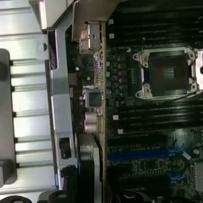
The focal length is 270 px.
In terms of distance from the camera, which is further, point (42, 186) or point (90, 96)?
point (42, 186)

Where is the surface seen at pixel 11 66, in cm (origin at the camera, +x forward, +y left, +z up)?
(39.5, 13.9, 5.4)

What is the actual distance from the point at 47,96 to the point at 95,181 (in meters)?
0.279

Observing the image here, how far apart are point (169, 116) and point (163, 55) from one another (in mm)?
90

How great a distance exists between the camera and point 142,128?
40.0 centimetres

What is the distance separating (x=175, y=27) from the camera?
40.0 centimetres

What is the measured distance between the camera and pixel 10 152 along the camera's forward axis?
1.296 feet

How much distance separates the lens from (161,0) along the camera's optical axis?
13.65 inches

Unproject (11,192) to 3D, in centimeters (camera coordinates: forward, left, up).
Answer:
(40.1, 13.9, -14.2)

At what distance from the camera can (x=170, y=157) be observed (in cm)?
40.9

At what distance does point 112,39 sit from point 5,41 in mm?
163

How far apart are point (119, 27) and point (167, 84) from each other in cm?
11.0

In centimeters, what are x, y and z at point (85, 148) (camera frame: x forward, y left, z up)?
(14.7, 0.9, -2.6)

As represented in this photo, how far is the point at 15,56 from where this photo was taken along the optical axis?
1.293ft

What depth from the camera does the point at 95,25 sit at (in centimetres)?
14.9

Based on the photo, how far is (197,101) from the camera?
1.340ft

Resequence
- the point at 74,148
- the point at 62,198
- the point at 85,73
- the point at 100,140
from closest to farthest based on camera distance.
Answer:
1. the point at 62,198
2. the point at 100,140
3. the point at 74,148
4. the point at 85,73

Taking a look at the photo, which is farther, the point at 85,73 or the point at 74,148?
the point at 85,73

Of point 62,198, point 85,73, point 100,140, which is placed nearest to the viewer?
point 62,198

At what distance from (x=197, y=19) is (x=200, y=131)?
0.166m

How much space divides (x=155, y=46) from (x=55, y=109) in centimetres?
21.9

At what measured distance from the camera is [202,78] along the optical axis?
15.55 inches

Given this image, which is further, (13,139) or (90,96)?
(13,139)
